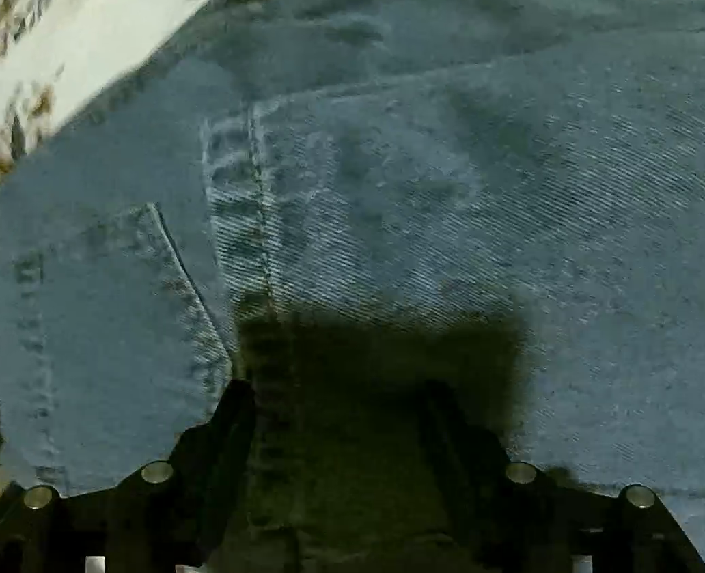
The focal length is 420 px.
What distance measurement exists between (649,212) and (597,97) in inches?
1.27

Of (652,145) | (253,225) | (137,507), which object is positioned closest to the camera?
(137,507)

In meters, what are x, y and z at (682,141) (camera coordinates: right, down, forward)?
(0.088, -0.038, 0.082)

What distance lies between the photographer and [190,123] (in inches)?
5.16

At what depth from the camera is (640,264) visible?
90mm

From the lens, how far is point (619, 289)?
3.59 inches

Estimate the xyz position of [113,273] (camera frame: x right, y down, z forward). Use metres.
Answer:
(-0.092, -0.005, 0.144)

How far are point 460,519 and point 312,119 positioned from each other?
4.19 inches

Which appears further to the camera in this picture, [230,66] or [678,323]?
[230,66]

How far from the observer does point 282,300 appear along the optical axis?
0.381 feet

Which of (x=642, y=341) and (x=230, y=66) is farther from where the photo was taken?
(x=230, y=66)

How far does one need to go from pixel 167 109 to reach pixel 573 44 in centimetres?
13.7

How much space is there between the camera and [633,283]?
90 mm

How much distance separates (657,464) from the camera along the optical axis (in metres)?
0.084

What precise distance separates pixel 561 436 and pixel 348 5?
0.138 meters

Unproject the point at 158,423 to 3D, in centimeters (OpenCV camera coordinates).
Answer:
(-6.8, 4.9, 13.3)

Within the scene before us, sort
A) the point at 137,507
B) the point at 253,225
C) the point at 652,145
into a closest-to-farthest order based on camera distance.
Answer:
the point at 137,507
the point at 652,145
the point at 253,225

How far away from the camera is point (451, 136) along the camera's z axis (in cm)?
10.1

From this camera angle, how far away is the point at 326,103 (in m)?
0.112

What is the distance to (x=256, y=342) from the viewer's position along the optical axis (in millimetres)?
119

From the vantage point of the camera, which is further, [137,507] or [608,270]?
[608,270]

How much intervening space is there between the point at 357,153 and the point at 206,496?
90 mm

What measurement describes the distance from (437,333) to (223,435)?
2.28 inches
